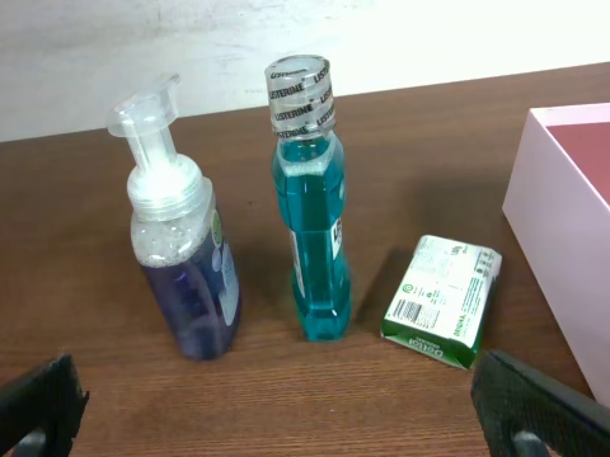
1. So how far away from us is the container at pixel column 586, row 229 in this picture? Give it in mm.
That's 238 mm.
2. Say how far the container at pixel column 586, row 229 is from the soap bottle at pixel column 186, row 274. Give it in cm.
Estimated: 22.5 cm.
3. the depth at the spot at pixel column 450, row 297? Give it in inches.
Maybe 10.4 in.
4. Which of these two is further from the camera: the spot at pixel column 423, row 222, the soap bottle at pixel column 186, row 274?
The spot at pixel column 423, row 222 is further.
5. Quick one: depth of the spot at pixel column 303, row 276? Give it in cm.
Its depth is about 24.7 cm.
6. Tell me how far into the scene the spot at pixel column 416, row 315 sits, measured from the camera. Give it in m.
Estimated at 0.258 m.
